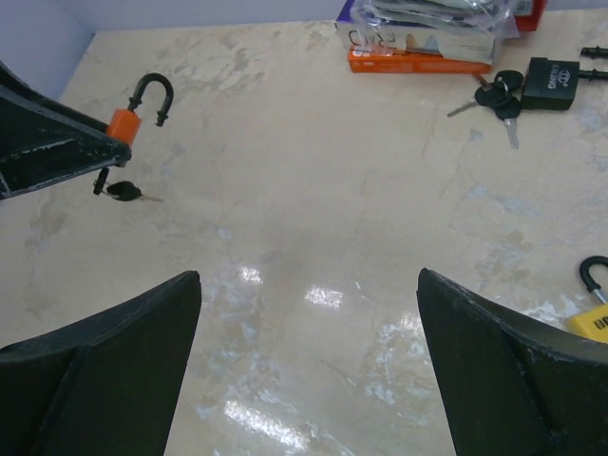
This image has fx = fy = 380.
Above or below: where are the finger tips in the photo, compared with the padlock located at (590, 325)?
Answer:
above
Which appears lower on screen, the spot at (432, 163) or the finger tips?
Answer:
the finger tips
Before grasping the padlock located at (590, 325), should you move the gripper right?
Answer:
yes
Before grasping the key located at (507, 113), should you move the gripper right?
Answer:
yes
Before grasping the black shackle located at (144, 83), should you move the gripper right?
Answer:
no
